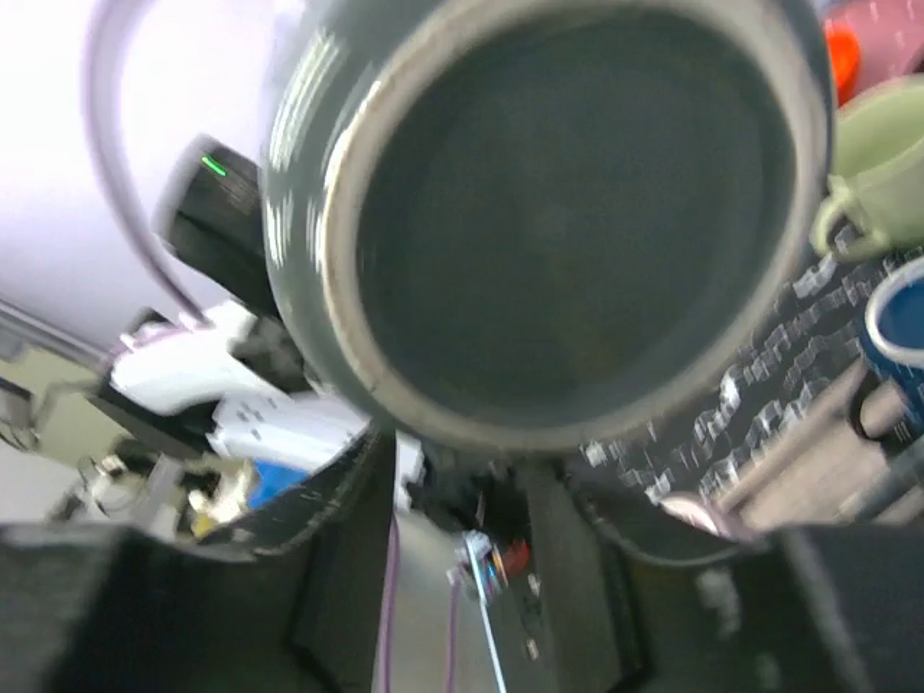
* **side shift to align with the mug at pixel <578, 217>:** right 0.7 in
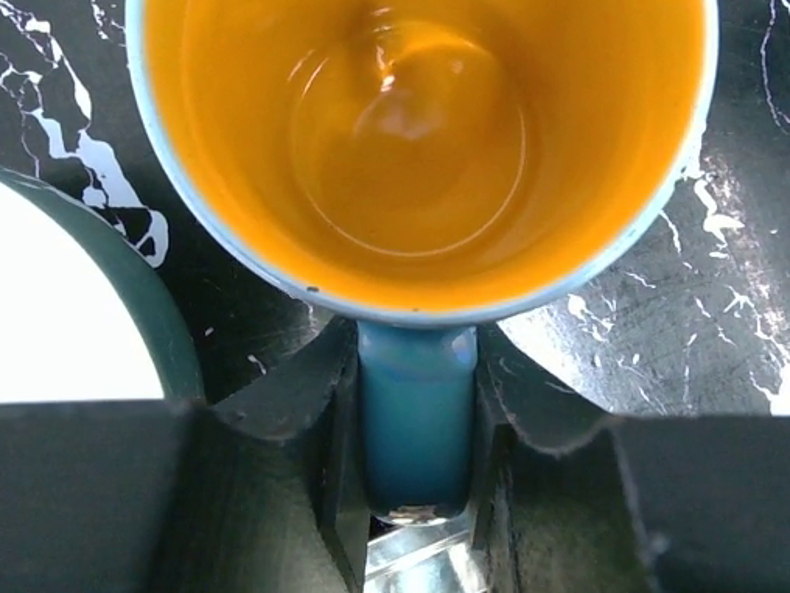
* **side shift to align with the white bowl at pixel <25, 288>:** left 3.6 in
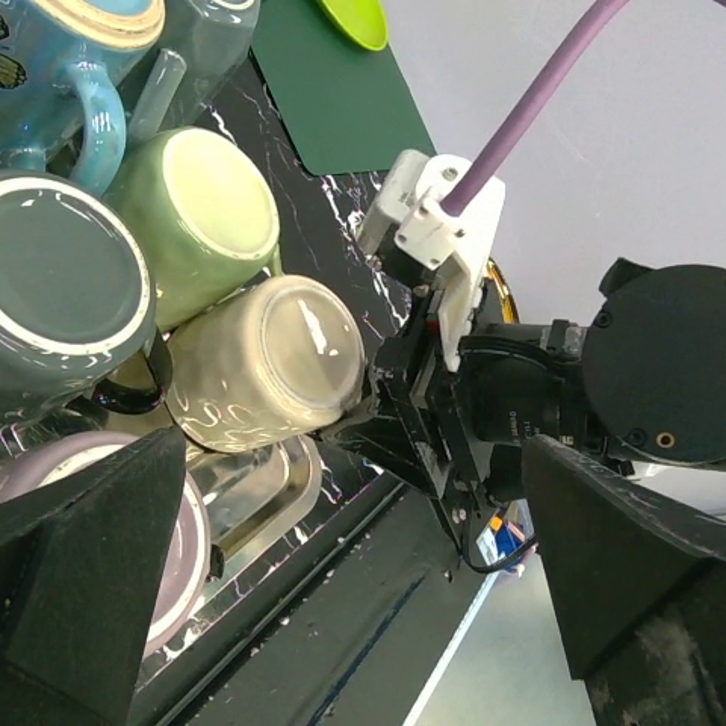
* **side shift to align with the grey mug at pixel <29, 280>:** left 4.6 in
